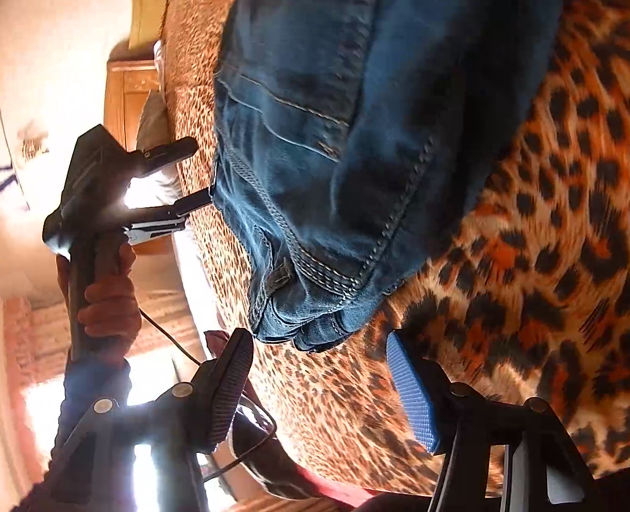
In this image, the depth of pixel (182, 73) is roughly 0.521 metres.
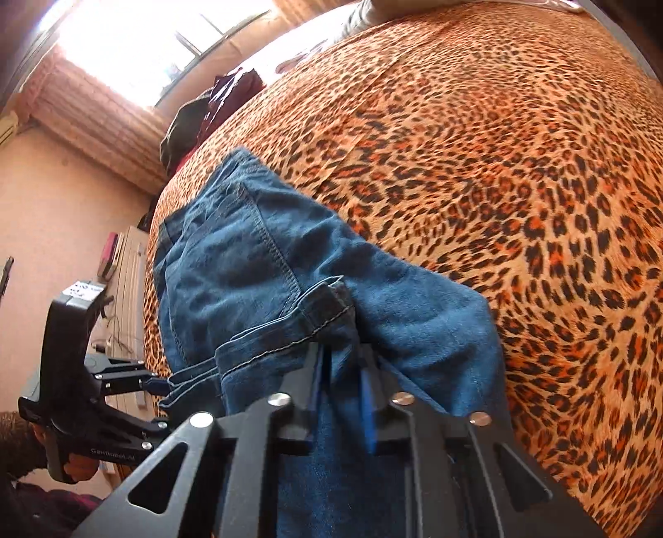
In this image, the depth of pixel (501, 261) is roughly 0.137 metres.
